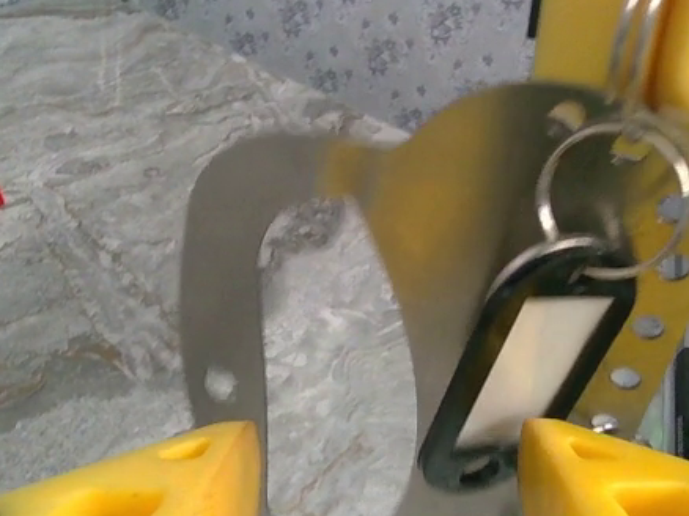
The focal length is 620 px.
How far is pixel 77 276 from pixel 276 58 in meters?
0.45

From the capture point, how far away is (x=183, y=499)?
0.230 feet

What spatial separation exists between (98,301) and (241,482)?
34.6 cm

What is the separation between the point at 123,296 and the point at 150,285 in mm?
19

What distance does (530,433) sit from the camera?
3.43 inches

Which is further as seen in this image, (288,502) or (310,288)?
(310,288)

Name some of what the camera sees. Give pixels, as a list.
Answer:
- keyring (540, 362)

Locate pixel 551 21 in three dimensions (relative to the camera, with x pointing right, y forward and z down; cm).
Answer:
(3.1, 8.8, -3.5)

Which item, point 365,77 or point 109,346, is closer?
point 109,346

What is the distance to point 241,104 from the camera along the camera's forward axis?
611mm

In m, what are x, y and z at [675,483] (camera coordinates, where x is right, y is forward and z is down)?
(0.038, 0.070, 0.026)

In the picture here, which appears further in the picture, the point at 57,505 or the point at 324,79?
the point at 324,79

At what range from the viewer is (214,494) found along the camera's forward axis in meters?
0.07

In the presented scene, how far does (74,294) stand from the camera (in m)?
0.40

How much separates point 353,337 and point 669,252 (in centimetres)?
35.7

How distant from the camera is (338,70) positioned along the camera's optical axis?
738 millimetres

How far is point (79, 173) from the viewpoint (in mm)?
483

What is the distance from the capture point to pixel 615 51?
71mm
